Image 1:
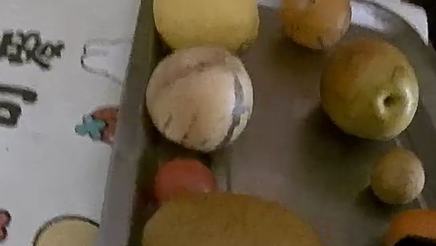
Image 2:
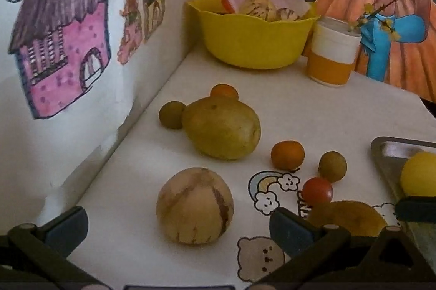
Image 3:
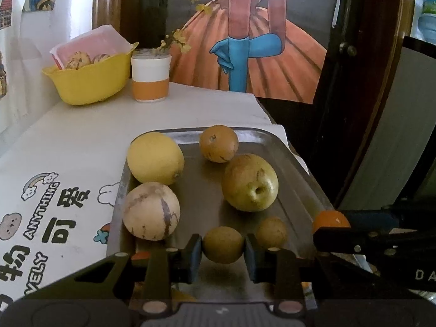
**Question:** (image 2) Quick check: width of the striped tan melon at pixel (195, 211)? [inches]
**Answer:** The true width of the striped tan melon at pixel (195, 211) is 1.8 inches.

